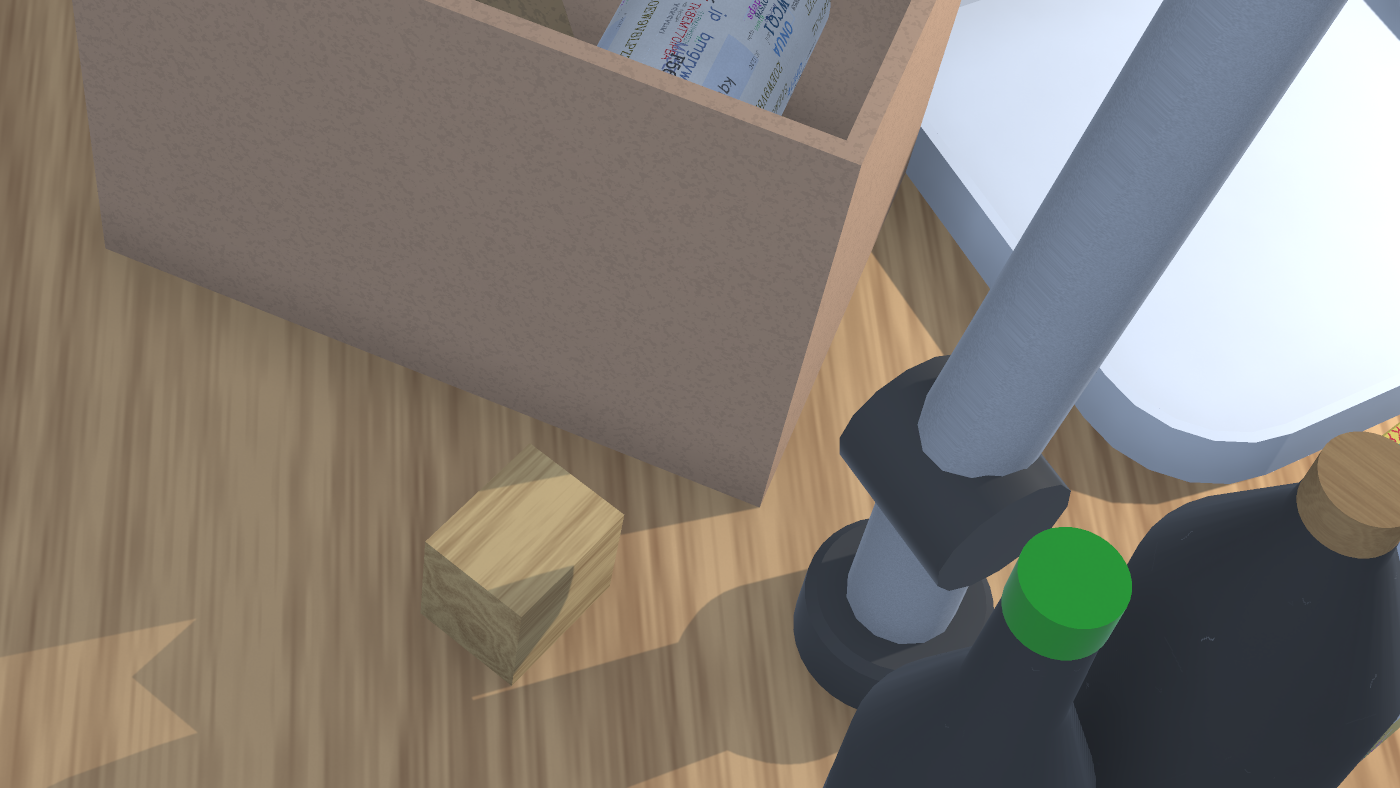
Input: What margin of depth does the surface at 972,79 have over the surface at 949,18 in cm?
Output: 16.1
Input: How far is the block at 520,563 from me, looking through this camera in cm?
Output: 84.1
Input: Tell me the distance from the viewpoint to the surface at 501,503. Report lengths in cm.
Output: 85.5
Input: Kindly provide the distance between the block at 520,563 and the surface at 740,9. Report lengths in cm.
Output: 23.2
Input: how far the surface at 972,79 from the surface at 949,18
Report lengths in cm.
Output: 16.4
Input: What distance separates the surface at 689,702 from the camera in cm?
Output: 88.0
Input: depth from camera for the surface at 358,441
Report lengths in cm.
Output: 92.7
Input: What's the 3D distance the surface at 689,702 to the surface at 966,641 in cm?
Output: 11.0
